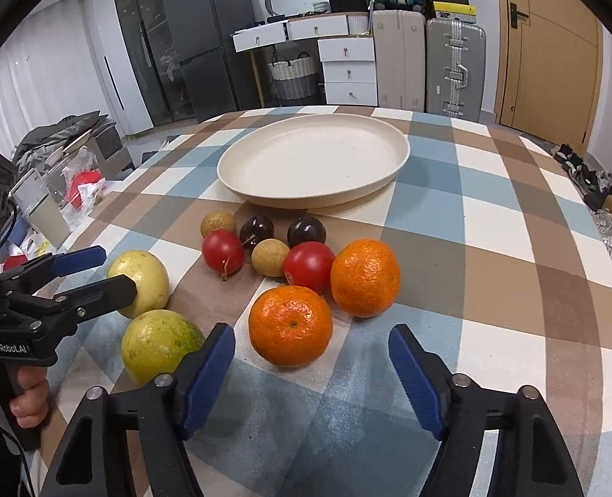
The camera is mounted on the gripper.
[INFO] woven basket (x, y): (292, 72)
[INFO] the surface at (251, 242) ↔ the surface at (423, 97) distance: 203.7 centimeters
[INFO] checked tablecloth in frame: true
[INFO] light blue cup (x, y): can't see any light blue cup
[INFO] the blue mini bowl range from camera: not in the image
